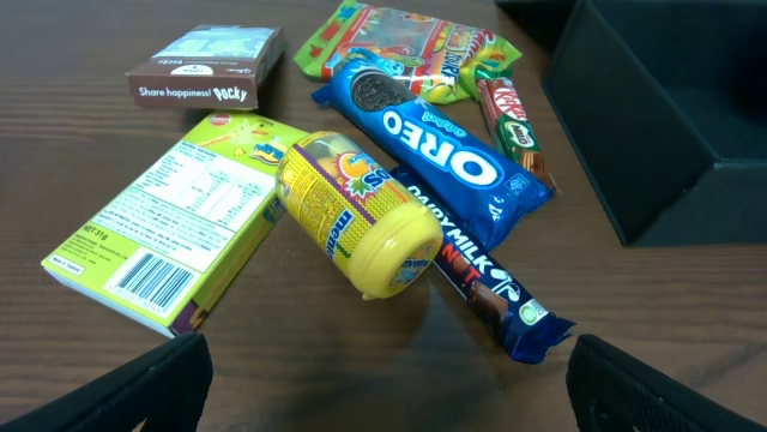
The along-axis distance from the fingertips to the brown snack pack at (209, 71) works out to 18.9 cm.
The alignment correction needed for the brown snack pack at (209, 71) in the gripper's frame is 11.2 cm left and 4.7 cm up.
